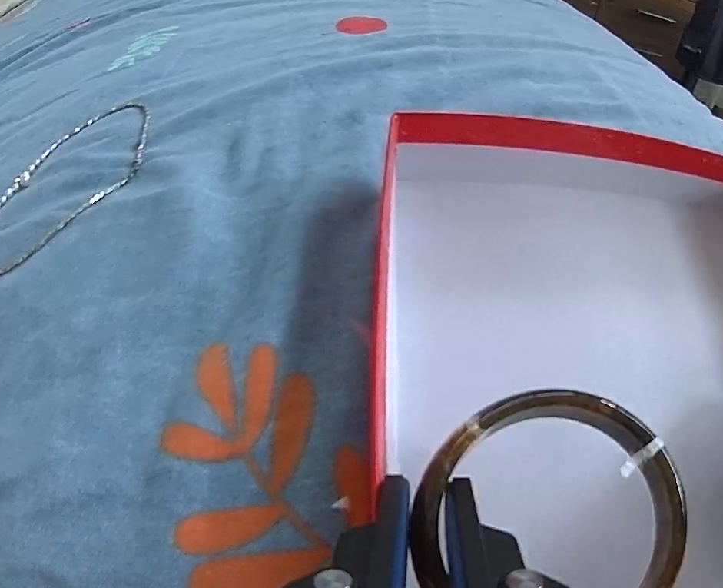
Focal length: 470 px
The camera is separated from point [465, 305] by 16.7 cm.
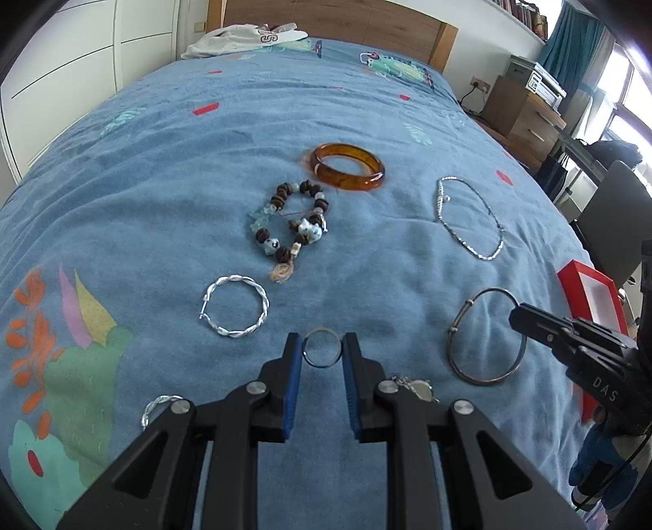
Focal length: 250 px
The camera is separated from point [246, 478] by 4.3 cm.
